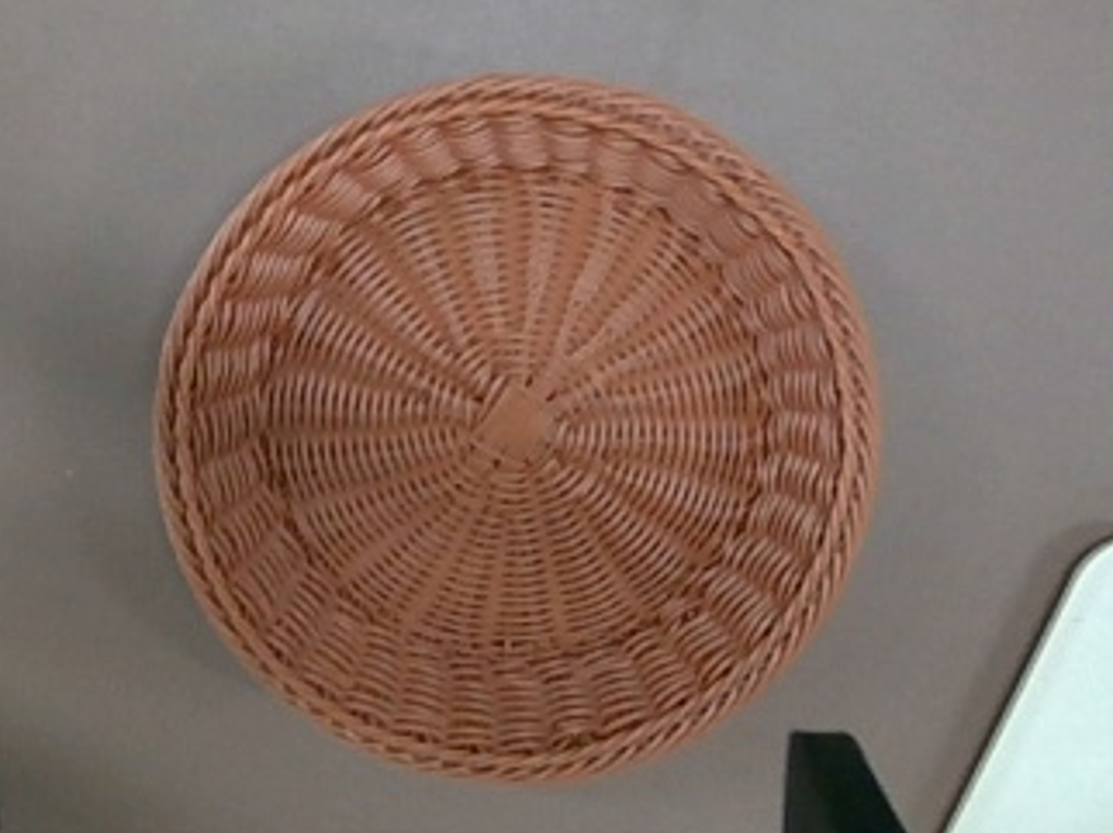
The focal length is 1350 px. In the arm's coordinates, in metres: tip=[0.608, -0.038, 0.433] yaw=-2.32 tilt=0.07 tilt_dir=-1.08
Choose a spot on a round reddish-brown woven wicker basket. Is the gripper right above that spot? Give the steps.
Round reddish-brown woven wicker basket: pixel (516, 375)
Going straight down, the gripper lands at: (446, 345)
Gap right in the picture: about 0.030 m
Gap up in the picture: about -0.013 m
Picture right, in the arm's axes = (cos(yaw), sin(yaw)) = (cos(-2.32), sin(-2.32)) = (-0.681, -0.732)
Picture up, in the arm's axes = (-sin(yaw), cos(yaw)) = (0.732, -0.681)
Move = gap right * picture right + gap up * picture up = 0.030 * (-0.681, -0.732) + (-0.013) * (0.732, -0.681) = (-0.030, -0.013) m
Goal = tip + move = (0.608, -0.038) + (-0.030, -0.013) = (0.578, -0.051) m
Distance to move = sqrt((-0.030)^2 + (-0.013)^2) = 0.033 m
Lined up (within 0.02 m)? 0.033 >= 0.02, so no
